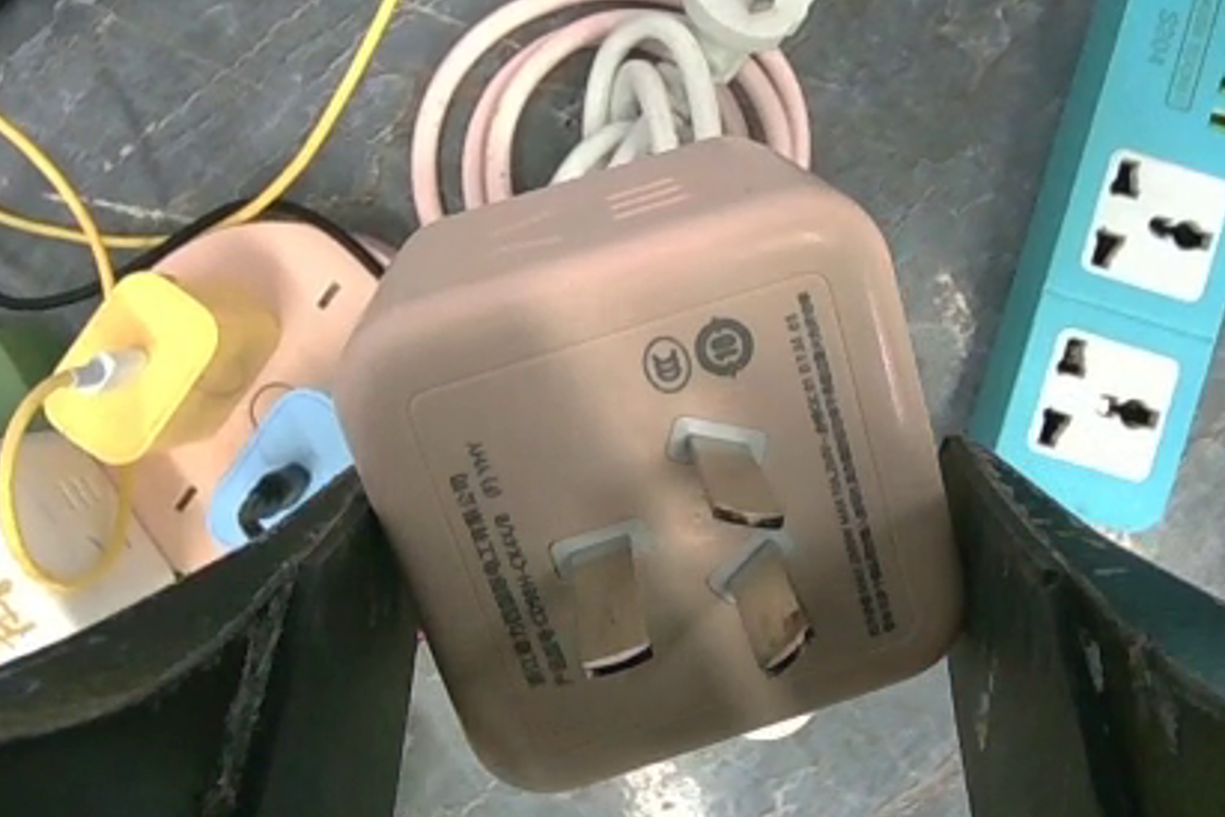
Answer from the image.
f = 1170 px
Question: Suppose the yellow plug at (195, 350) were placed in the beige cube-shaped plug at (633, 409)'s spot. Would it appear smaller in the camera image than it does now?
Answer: No.

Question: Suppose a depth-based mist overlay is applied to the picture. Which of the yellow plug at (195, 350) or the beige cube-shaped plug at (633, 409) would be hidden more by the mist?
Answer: The yellow plug.

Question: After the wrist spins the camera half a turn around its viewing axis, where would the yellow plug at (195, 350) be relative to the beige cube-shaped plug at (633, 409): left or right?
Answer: Right.

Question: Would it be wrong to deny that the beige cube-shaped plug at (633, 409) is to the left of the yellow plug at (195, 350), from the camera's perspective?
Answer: No.

